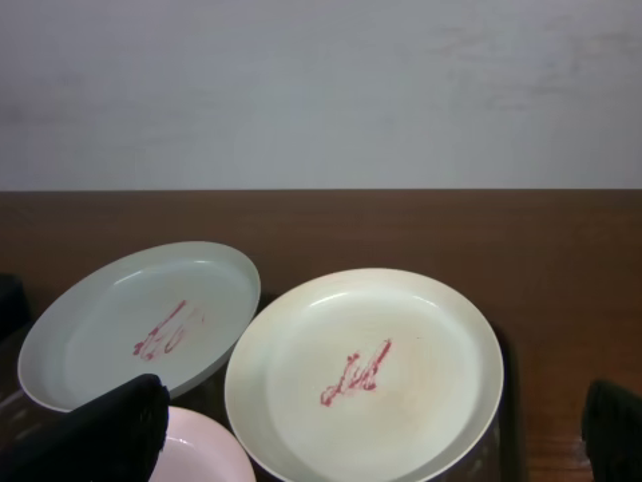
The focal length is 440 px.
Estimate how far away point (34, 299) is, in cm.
44.3
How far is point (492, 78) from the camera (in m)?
0.546
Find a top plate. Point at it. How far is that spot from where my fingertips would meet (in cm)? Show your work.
Where the fingertips would meet: at (371, 399), depth: about 9.5 cm
Top plate: at (154, 316), depth: about 38.2 cm
Ahead = object depth - fingertip depth = 38.2 - 9.5 = 28.7 cm
Right of the fingertips: about -19.2 cm
Down from the fingertips: about 3.3 cm
Total distance = sqrt(ahead^2 + right^2 + down^2) = sqrt(28.7^2 + (-19.2)^2 + 3.3^2) = 34.7 cm
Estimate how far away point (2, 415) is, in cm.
31.1
